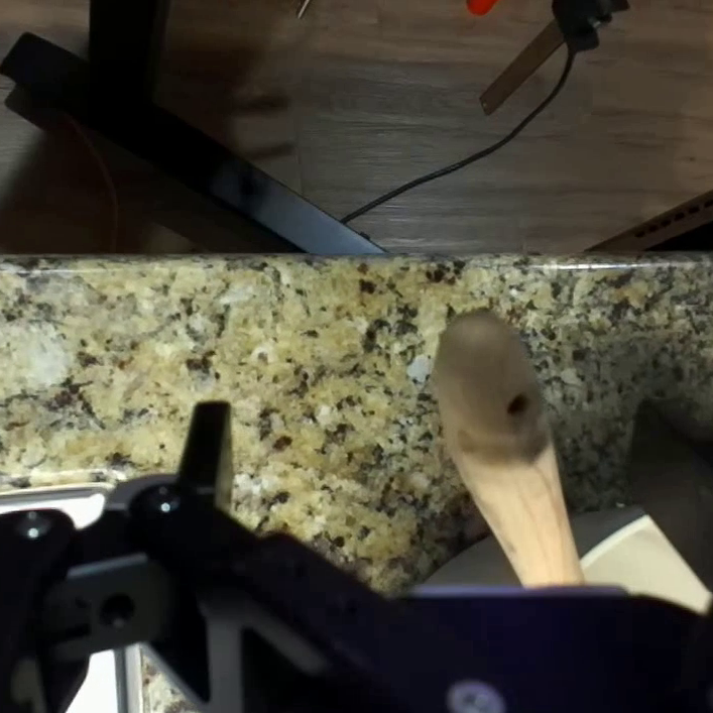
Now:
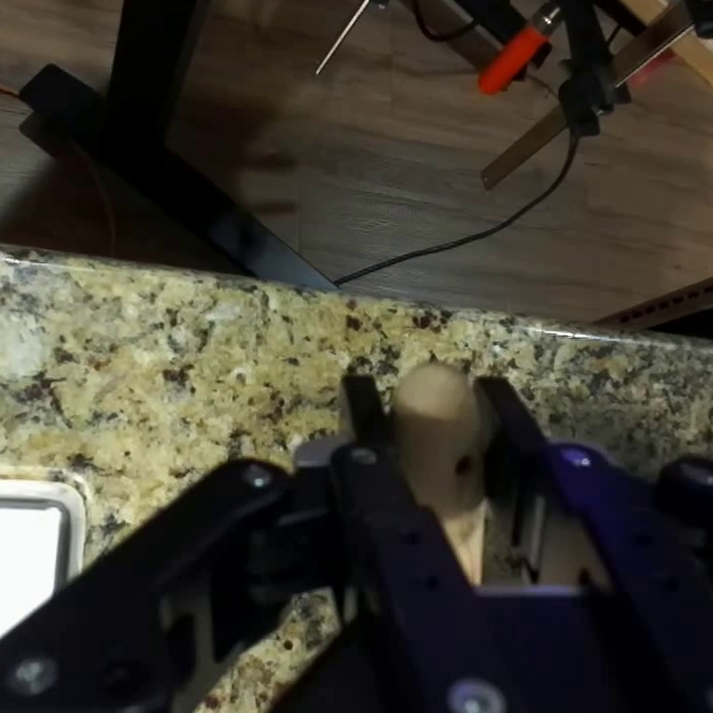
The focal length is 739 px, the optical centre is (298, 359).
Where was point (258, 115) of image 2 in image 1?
[243, 56]
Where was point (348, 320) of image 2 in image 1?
[361, 284]
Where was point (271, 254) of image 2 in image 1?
[275, 201]
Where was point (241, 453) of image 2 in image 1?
[272, 431]
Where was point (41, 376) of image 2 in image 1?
[69, 382]
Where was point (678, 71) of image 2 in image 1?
out of view
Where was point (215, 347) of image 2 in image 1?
[233, 330]
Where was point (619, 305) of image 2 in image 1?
[633, 212]
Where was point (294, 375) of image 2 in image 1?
[315, 347]
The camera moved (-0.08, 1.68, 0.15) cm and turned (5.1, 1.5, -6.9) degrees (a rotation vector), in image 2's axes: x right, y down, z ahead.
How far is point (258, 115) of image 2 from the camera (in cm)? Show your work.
In image 1: (243, 56)
Lens distortion: small
Without the rotation = (243, 56) rotated by (-5.1, -1.5, 6.9) degrees = (257, 124)
Disparity in y = 124 - 115 = 9 px, too small to triangulate
Depth by eye ≈ 132.6 cm
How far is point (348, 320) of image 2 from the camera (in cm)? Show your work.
In image 1: (361, 284)
Lens distortion: small
Without the rotation = (361, 284) rotated by (-5.1, -1.5, 6.9) degrees = (346, 357)
Disparity in y = 357 - 320 = 37 px
Pixels from centre = 357 - 359 = -2 px
Depth = (focal length * move down - pixels from centre * move ahead) / disparity = (739 * 1.68 - (-2) * 0.15) / 37 = (1241.52 - (-0.3)) / 37 = 1241.82 / 37 = 33.6 cm
